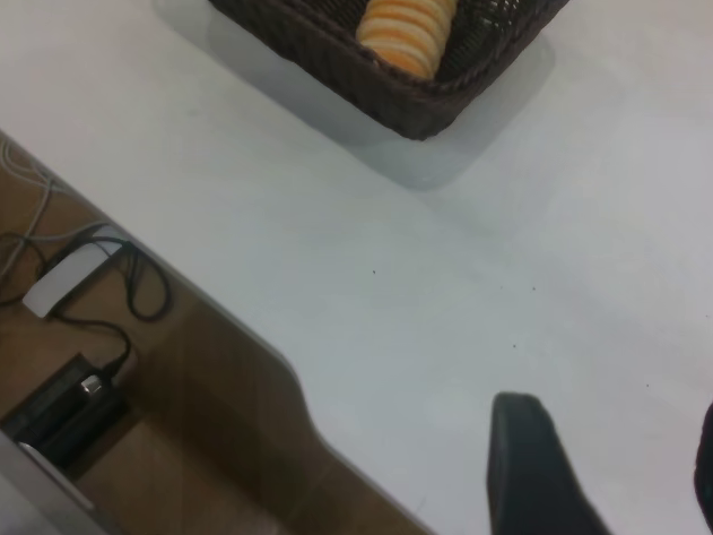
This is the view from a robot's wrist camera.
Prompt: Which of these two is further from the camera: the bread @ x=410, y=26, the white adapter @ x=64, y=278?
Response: The white adapter is deeper.

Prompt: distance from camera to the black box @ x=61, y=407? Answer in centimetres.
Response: The black box @ x=61, y=407 sits about 114.4 centimetres away.

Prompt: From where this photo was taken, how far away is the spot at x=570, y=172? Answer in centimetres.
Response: That's 51.2 centimetres.

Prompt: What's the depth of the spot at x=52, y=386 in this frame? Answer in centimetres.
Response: Maybe 115.7 centimetres.

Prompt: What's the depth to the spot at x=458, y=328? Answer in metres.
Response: 0.449 metres, roughly.

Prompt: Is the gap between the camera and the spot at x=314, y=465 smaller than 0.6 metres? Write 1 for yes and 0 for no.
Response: 0

